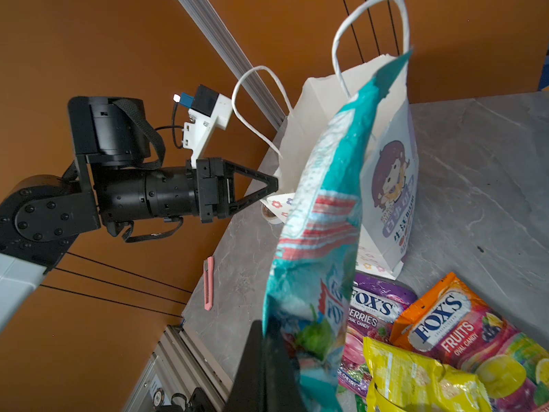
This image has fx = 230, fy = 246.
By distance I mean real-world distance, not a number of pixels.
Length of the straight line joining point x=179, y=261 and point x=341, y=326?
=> Roughly 657 millimetres.
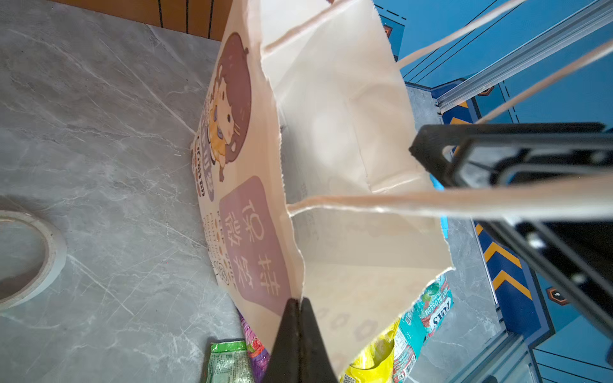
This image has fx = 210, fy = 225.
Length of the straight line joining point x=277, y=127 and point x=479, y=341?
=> Roughly 775 millimetres.
